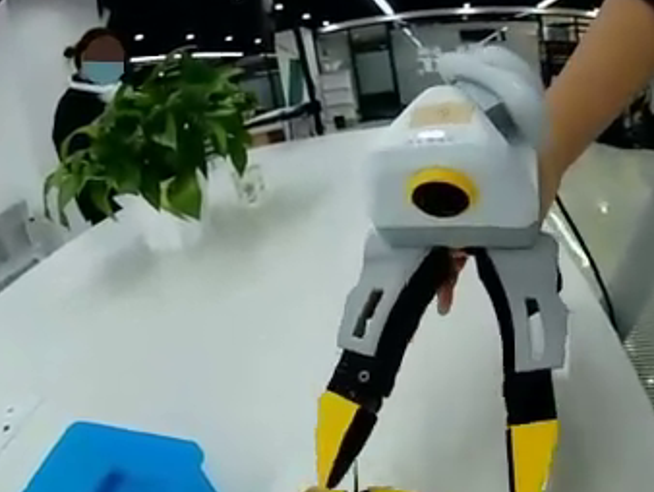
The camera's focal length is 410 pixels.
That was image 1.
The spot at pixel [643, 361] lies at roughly 26.6 cm from the camera.
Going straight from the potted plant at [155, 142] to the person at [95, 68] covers 109.9 cm.
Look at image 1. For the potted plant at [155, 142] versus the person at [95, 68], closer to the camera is the potted plant.
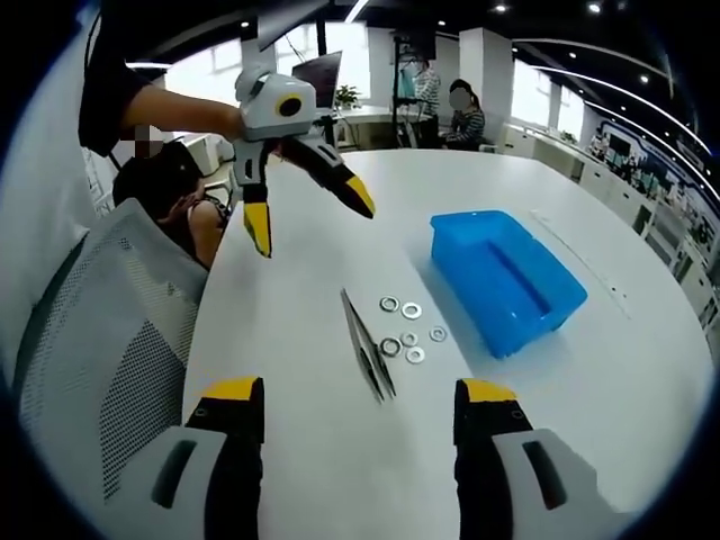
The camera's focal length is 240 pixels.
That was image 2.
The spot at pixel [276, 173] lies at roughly 55.1 cm from the camera.
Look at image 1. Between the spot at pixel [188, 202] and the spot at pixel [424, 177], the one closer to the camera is the spot at pixel [424, 177].
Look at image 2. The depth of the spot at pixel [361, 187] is 24.5 cm.
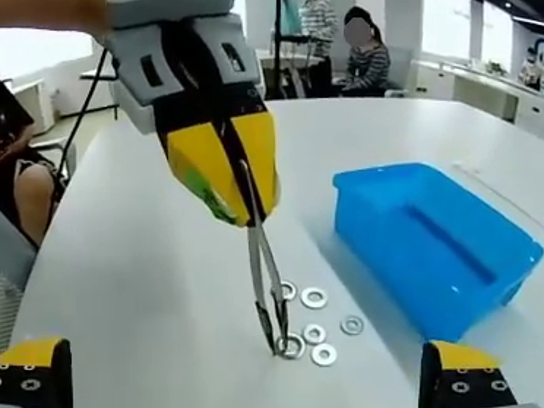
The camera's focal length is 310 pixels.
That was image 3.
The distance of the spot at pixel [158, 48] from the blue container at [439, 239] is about 28.0 cm.
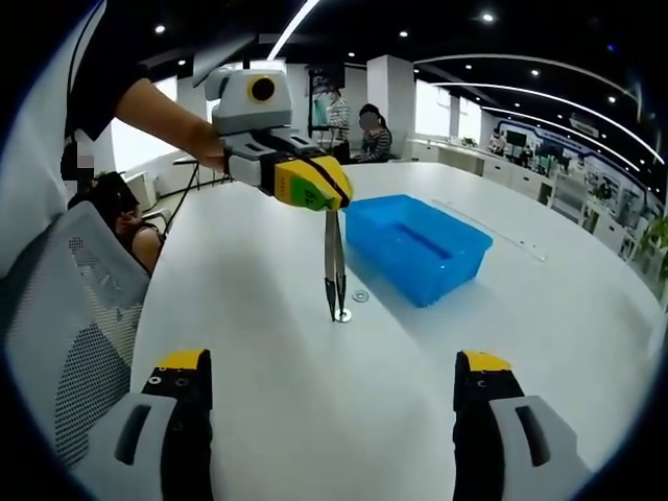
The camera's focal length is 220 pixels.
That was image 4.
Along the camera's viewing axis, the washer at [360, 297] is 21.4 cm out.
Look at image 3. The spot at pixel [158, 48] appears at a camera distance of 13.8 cm.
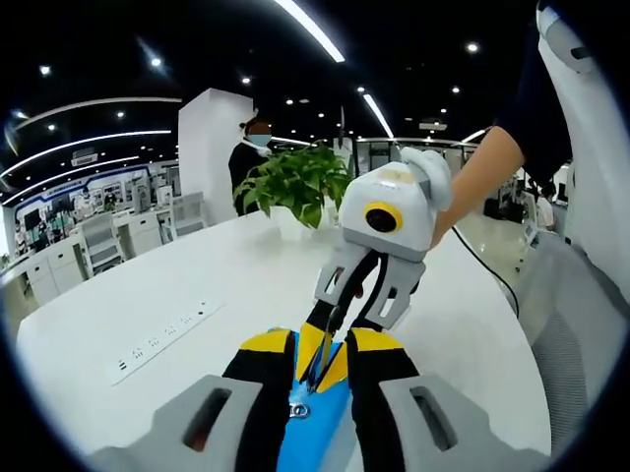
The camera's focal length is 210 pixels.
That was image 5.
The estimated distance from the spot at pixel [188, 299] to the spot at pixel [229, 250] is 30.2 cm.
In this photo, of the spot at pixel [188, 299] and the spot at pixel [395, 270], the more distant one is the spot at pixel [188, 299].
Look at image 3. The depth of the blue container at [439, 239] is 26.8 cm.
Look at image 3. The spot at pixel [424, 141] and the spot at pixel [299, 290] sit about 44.7 cm from each other.
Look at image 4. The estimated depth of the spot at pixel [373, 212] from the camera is 31.2 cm.
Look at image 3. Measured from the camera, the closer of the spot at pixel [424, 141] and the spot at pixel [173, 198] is the spot at pixel [173, 198].
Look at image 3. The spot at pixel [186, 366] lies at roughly 16.1 cm from the camera.
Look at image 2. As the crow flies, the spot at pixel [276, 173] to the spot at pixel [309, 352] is 51.5 cm.
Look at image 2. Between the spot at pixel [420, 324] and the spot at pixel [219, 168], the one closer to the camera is the spot at pixel [420, 324].
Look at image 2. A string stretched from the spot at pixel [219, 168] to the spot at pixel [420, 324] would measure 467.1 cm.
